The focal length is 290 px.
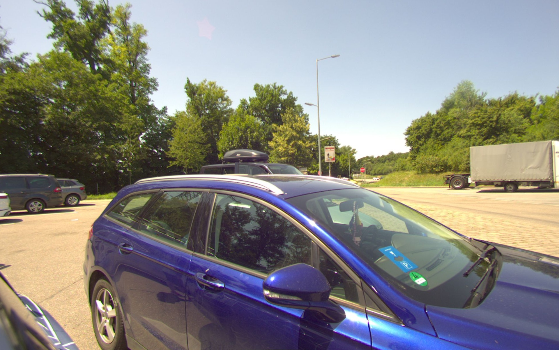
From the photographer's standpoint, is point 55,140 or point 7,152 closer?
point 7,152

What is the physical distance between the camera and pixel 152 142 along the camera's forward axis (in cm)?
3739

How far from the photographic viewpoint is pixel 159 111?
43.5 metres

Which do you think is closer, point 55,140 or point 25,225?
point 25,225

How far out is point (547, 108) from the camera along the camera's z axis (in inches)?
1430

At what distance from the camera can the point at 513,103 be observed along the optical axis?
40.1 meters

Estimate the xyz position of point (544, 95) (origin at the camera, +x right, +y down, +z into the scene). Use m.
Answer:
(34.06, -9.64, 36.76)

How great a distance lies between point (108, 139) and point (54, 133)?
6447 millimetres

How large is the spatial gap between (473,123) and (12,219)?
148ft

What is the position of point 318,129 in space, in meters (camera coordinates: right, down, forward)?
(4.02, -4.07, 27.26)

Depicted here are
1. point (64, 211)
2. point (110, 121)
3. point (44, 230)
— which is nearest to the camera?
point (44, 230)

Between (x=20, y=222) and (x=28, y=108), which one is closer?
(x=20, y=222)

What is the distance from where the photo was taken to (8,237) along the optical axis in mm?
7565

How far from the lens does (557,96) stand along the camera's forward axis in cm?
3517

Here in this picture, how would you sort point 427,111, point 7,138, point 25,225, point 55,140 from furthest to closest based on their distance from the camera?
point 427,111, point 55,140, point 7,138, point 25,225

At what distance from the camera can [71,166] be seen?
26.3m

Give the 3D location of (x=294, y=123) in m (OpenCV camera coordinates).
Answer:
(1.61, -4.21, 24.79)

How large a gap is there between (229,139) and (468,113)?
30.5m

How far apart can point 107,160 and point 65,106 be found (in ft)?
18.1

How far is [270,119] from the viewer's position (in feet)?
233

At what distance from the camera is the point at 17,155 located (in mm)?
21256

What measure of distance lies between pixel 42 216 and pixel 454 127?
171 ft

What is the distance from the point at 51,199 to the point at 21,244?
7.58 meters
